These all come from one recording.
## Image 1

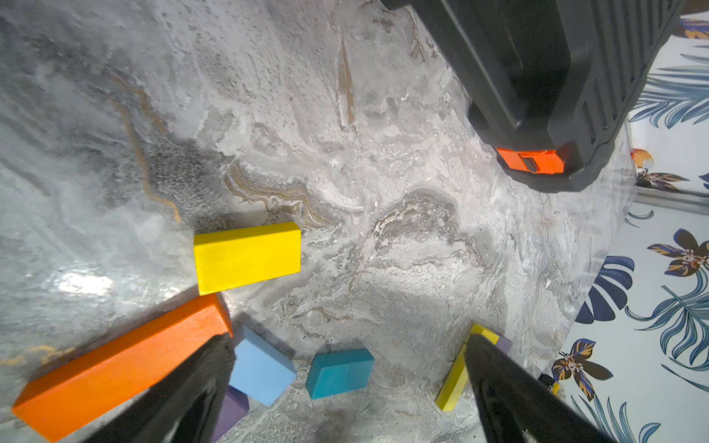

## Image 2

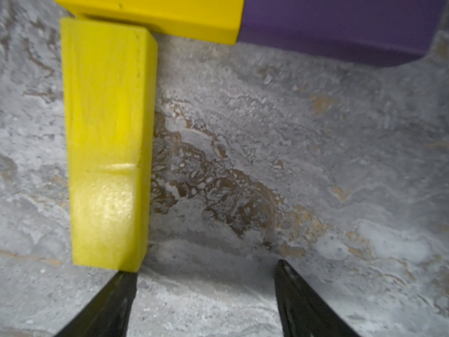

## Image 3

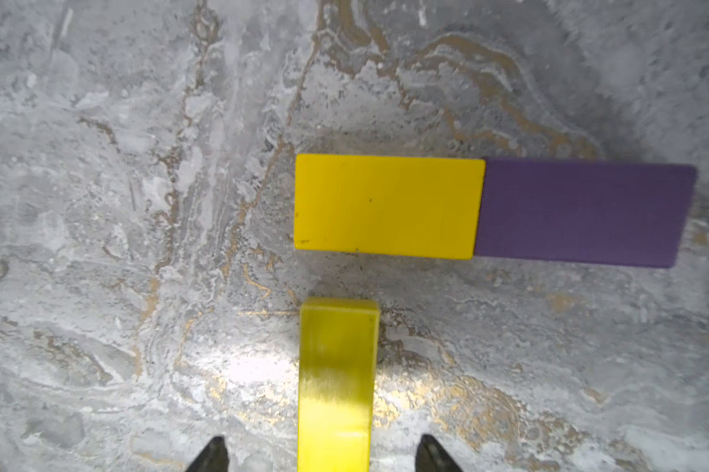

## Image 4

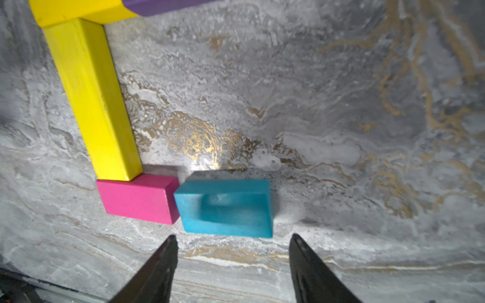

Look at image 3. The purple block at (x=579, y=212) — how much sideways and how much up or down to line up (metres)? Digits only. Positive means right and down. +0.080, -0.060
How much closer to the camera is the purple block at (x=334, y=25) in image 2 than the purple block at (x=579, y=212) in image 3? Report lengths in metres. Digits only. 0.040
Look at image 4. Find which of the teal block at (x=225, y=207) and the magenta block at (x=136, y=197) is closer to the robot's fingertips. teal block
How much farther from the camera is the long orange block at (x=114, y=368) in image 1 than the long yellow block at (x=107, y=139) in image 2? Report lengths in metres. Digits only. 0.058
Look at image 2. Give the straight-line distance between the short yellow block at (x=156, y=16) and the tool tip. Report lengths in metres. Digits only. 0.103
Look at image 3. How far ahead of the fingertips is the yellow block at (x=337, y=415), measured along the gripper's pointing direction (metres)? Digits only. 0.024
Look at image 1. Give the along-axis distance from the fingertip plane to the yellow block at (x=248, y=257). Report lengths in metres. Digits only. 0.058
